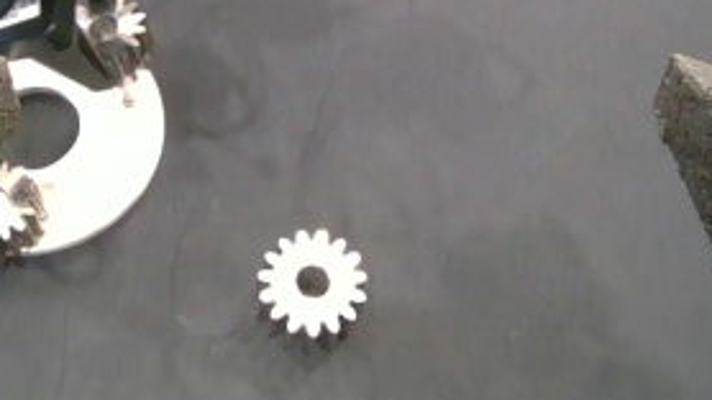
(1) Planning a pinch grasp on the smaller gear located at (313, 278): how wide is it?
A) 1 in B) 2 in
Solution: B)
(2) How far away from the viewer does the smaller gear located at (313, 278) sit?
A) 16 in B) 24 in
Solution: A)
